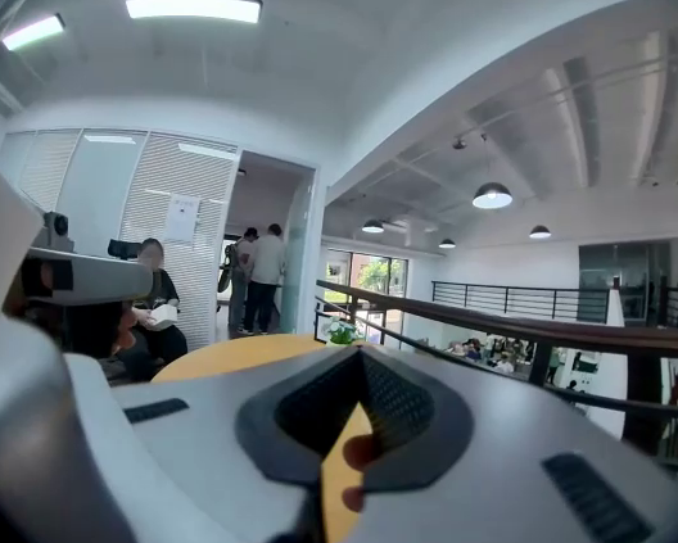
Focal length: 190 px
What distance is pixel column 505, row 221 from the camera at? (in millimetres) 4145 millimetres
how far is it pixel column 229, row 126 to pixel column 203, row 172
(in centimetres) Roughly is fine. 59 centimetres
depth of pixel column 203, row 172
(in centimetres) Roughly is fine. 157 centimetres
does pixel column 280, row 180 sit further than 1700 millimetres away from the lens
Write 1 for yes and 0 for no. 1
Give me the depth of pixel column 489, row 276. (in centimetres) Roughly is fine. 475 centimetres
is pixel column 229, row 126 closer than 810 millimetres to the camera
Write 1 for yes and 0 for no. 0
